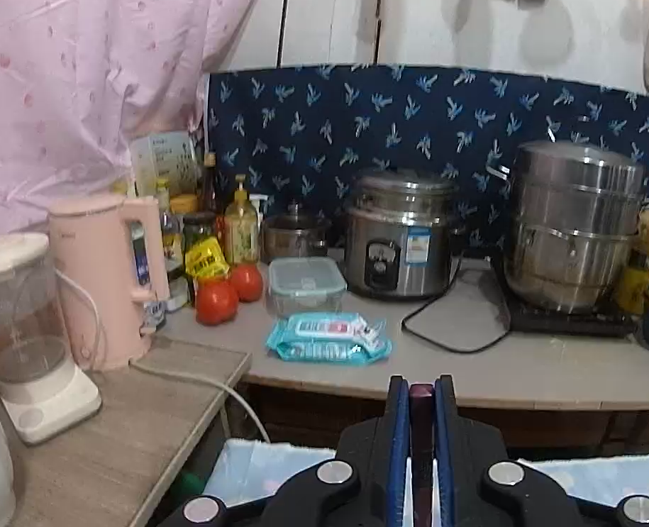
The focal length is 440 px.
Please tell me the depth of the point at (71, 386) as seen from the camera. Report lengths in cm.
51.7 cm.
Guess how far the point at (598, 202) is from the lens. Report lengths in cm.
67.4 cm.
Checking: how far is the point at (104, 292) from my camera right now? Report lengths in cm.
58.0 cm.
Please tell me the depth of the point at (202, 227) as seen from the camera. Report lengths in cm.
99.4 cm.
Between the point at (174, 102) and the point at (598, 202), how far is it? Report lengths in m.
1.020 m.
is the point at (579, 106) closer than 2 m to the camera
Yes.
